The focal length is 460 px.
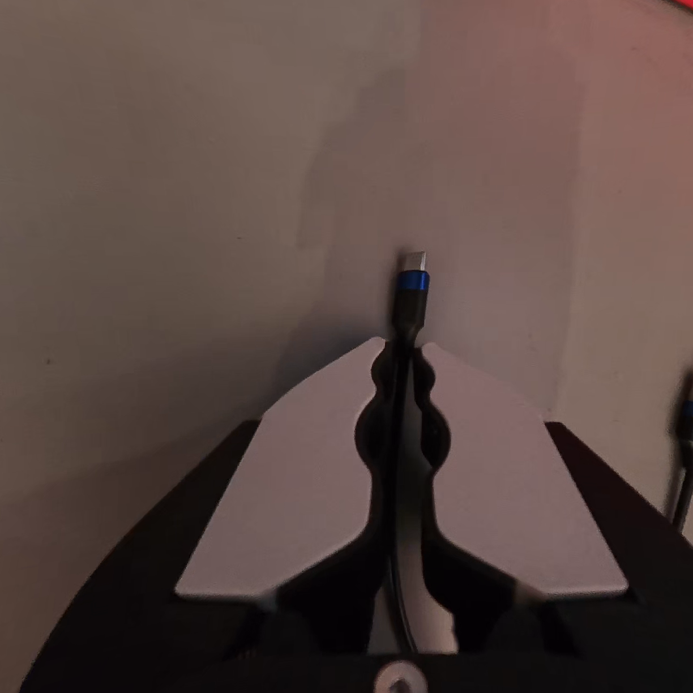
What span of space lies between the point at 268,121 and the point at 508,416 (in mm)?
124

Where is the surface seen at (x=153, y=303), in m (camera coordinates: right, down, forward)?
(-0.054, -0.012, 0.143)

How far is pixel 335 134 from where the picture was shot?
160mm

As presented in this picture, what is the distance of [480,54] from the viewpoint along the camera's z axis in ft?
0.57

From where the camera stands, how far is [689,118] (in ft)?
0.59

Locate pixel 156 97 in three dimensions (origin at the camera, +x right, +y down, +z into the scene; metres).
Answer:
(-0.056, -0.076, 0.156)

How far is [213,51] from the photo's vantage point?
0.16 m

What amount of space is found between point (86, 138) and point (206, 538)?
0.428ft

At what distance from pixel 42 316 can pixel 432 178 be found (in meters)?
0.13

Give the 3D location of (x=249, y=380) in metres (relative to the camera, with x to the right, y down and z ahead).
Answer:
(-0.027, 0.010, 0.141)

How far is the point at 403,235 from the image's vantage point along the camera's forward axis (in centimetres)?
15.5

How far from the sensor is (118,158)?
0.494 feet

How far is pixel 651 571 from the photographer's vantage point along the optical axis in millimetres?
59

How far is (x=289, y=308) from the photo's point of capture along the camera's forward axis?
14.7 centimetres

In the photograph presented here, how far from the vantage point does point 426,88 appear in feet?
0.55
